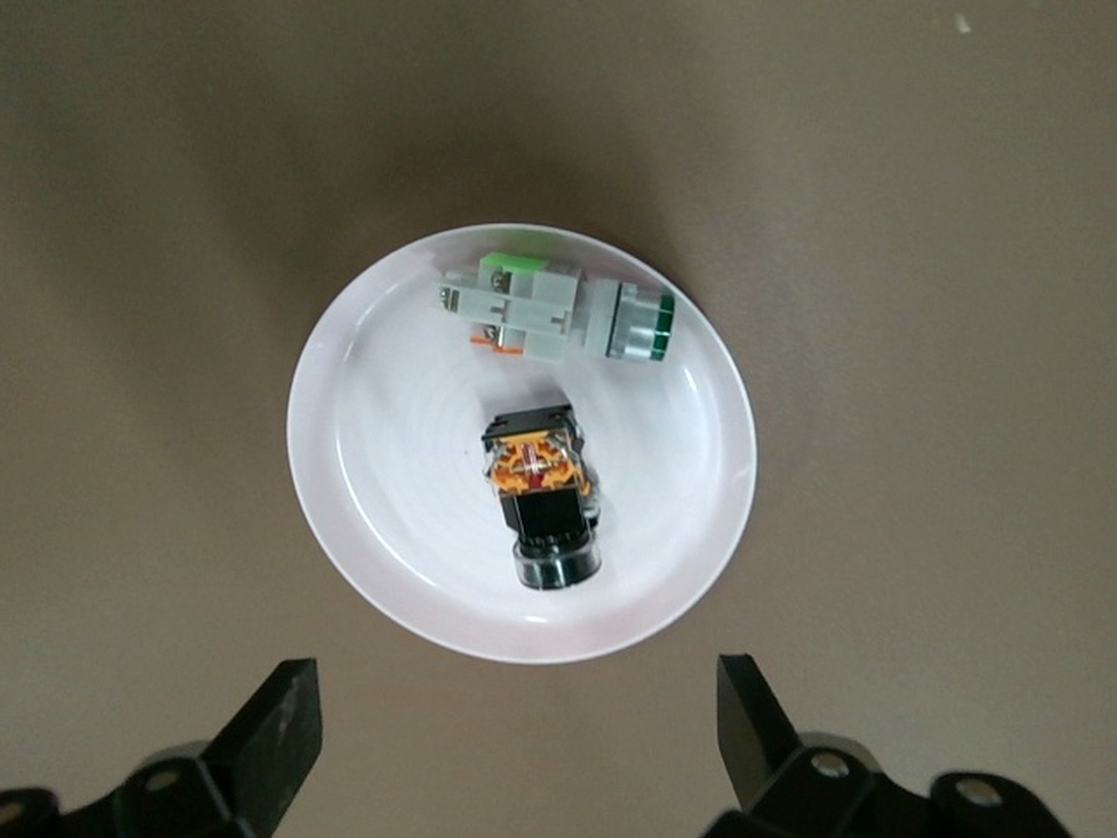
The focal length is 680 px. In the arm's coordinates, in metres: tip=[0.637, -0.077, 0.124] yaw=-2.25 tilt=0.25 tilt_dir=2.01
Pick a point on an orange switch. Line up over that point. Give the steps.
Orange switch: at (543, 480)
Where the gripper would land: (558, 496)
Offset right in the picture ≈ -0.005 m
Offset up in the picture ≈ 0.006 m
Picture right, in the arm's axes = (cos(yaw), sin(yaw)) = (cos(-2.25), sin(-2.25)) = (-0.628, -0.778)
Picture up, in the arm's axes = (-sin(yaw), cos(yaw)) = (0.778, -0.628)
Move = offset right × picture right + offset up × picture up = -0.005 × (-0.628, -0.778) + 0.006 × (0.778, -0.628) = (0.008, 0.000) m
New position = tip + move = (0.637, -0.077) + (0.008, 0.000) = (0.645, -0.077) m
Distance to move = √(0.008² + 0.000²) = 0.008 m
Lined up before moving (within 0.02 m)? 0.008 < 0.02, so yes
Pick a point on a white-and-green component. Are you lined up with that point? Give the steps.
White-and-green component: at (559, 315)
Where the gripper would land: (558, 496)
Offset right in the picture ≈ 0.002 m
Offset up in the picture ≈ 0.070 m
Picture right, in the arm's axes = (cos(yaw), sin(yaw)) = (cos(-2.25), sin(-2.25)) = (-0.628, -0.778)
Picture up, in the arm's axes = (-sin(yaw), cos(yaw)) = (0.778, -0.628)
Move = offset right × picture right + offset up × picture up = 0.002 × (-0.628, -0.778) + 0.070 × (0.778, -0.628) = (0.053, -0.046) m
New position = tip + move = (0.637, -0.077) + (0.053, -0.046) = (0.690, -0.123) m
Distance to move = √(0.053² + (-0.046)²) = 0.070 m
Lined up (within 0.02 m)? 0.070 ≥ 0.02, so no
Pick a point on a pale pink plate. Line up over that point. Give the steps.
Pale pink plate: at (341, 461)
Where the gripper would land: (558, 496)
Offset right in the picture ≈ -0.094 m
Offset up in the picture ≈ 0.001 m
Picture right, in the arm's axes = (cos(yaw), sin(yaw)) = (cos(-2.25), sin(-2.25)) = (-0.628, -0.778)
Picture up, in the arm's axes = (-sin(yaw), cos(yaw)) = (0.778, -0.628)
Move = offset right × picture right + offset up × picture up = -0.094 × (-0.628, -0.778) + 0.001 × (0.778, -0.628) = (0.060, 0.073) m
New position = tip + move = (0.637, -0.077) + (0.060, 0.073) = (0.697, -0.004) m
Distance to move = √(0.060² + 0.073²) = 0.094 m
Lined up before moving (within 0.02 m)? 0.094 ≥ 0.02, so no
